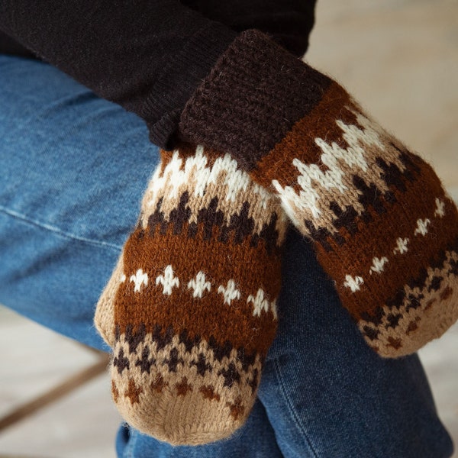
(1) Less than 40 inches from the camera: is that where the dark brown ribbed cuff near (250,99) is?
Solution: Yes.
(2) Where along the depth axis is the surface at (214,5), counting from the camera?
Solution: 25.6 inches.
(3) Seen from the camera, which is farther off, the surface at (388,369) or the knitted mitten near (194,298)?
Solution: The surface at (388,369).
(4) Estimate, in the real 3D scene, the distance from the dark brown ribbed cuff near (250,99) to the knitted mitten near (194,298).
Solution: 5.6 inches.
